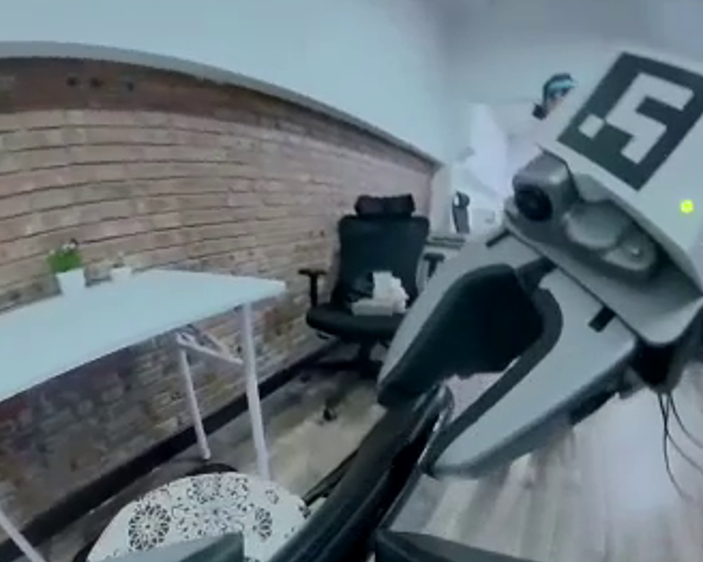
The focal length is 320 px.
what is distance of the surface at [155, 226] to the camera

Estimated at 101.0 cm.

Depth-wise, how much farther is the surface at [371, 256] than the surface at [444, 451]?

Around 175.6 cm deeper.

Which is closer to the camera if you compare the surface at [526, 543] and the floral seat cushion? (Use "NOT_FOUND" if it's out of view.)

The floral seat cushion is the nearer one.

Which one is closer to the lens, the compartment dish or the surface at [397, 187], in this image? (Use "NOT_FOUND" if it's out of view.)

NOT_FOUND

